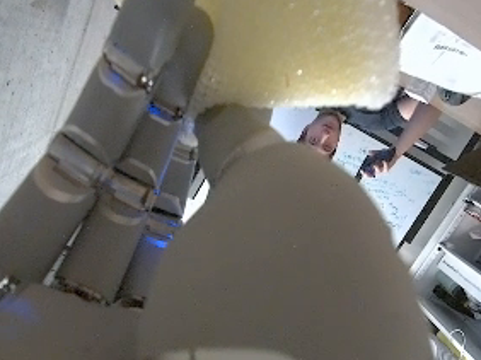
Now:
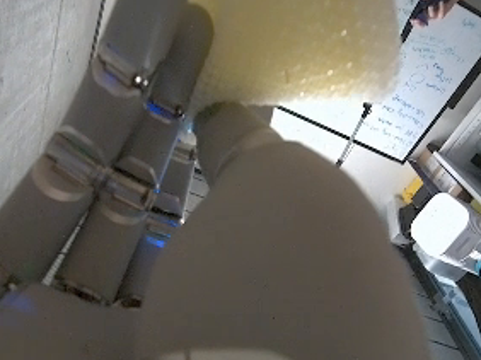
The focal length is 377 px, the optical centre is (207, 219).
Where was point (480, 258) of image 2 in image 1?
out of view
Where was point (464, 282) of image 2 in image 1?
out of view
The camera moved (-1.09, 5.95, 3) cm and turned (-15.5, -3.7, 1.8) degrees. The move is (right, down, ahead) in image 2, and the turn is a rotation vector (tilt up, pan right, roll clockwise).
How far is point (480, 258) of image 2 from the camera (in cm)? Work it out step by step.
Same point in image 1: out of view, so can't triangulate
Estimated depth ≈ 205.0 cm
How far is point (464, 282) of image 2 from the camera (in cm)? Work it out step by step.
Same point in image 1: out of view, so can't triangulate
Estimated depth ≈ 242.8 cm
